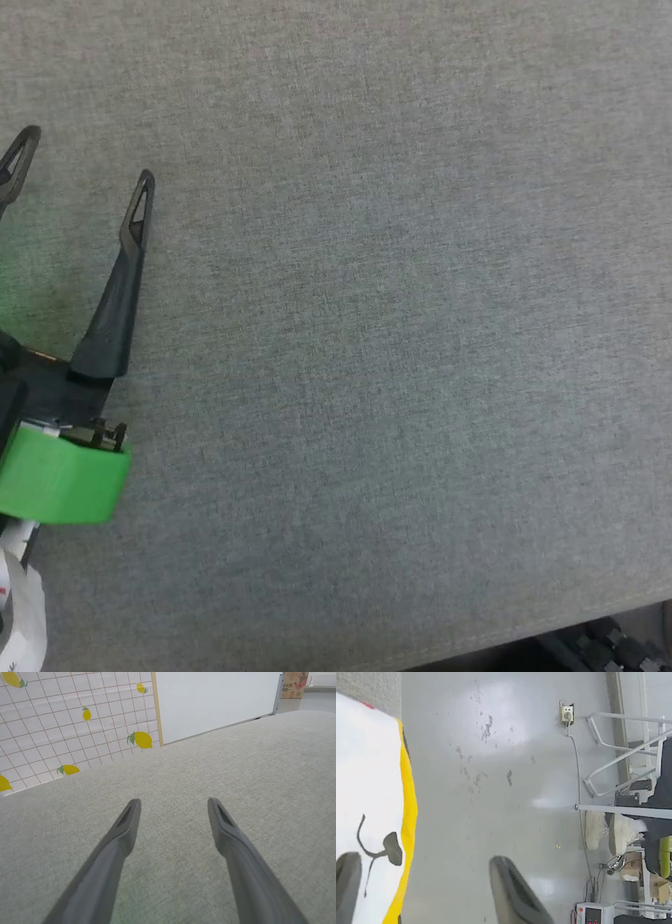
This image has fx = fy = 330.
1. The surface at (525, 823) is how far from the camera? (Unit: meters) Number only.
1.36
2. Estimate the distance between the camera and the surface at (611, 914). (Unit: meters) Number only.
2.14
3. what depth is the surface at (530, 819) at
(Unit: meters) Number only.
1.42
